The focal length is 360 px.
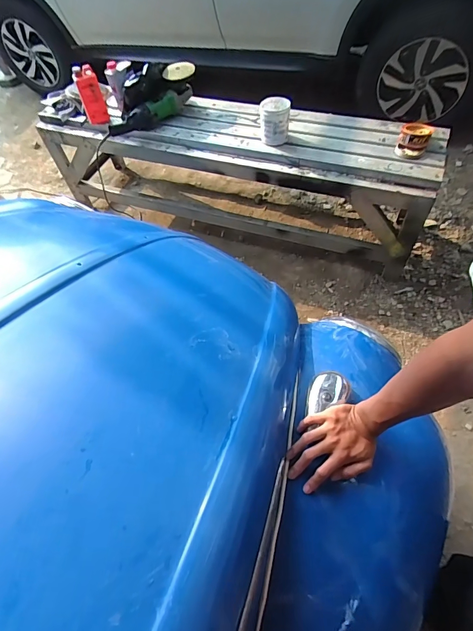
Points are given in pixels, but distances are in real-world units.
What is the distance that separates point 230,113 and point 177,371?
1318 mm

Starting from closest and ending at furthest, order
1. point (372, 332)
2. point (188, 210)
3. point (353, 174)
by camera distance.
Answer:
1. point (372, 332)
2. point (353, 174)
3. point (188, 210)

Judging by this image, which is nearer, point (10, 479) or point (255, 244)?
point (10, 479)

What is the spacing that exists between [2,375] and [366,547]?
0.66 meters

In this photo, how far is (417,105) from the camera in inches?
69.46

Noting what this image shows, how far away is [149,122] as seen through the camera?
150.5 centimetres

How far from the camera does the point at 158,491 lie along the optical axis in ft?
1.48

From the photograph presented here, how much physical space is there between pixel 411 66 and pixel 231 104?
2.785ft

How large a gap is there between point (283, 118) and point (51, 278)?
3.386 feet

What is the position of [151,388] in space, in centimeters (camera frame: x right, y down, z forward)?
(-12.3, 10.5, 52.8)

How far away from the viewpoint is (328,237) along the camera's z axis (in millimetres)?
1588

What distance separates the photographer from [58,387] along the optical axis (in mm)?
498

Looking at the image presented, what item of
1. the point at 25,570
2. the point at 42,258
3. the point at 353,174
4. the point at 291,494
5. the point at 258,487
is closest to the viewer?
the point at 25,570

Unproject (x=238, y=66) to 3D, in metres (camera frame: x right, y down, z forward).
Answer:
(0.009, -1.339, 1.965)

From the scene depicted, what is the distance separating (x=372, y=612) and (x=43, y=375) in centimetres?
63.6

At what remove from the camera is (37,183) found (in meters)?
2.21

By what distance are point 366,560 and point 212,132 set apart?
147.3 cm

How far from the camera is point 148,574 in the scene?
1.300 feet

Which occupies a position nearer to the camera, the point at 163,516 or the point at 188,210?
the point at 163,516

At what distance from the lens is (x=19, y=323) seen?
550 millimetres

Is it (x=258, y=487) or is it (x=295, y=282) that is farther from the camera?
(x=295, y=282)

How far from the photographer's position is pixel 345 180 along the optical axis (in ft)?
4.22

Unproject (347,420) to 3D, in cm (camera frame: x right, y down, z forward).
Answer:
(17.9, 16.9, 58.7)
